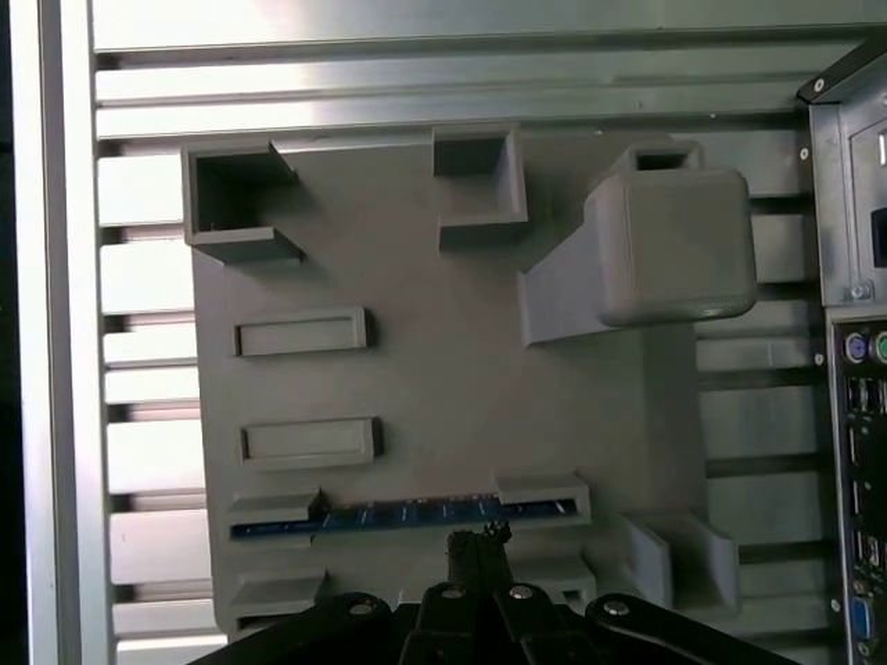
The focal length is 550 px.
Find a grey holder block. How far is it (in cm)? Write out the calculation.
Pixel: (226, 176)
Opposite edges: (237, 141), (244, 261)
Size in pixels = sqrt((244 - 237)^2 + (261 - 141)^2) = 120 px
Physical size: about 4.7 cm
Distance = focal length * physical size / size in pixels = 550 * 4.7 / 120 = 21.5 cm
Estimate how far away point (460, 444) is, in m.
0.24
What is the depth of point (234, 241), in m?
0.20
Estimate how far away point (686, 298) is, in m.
0.10
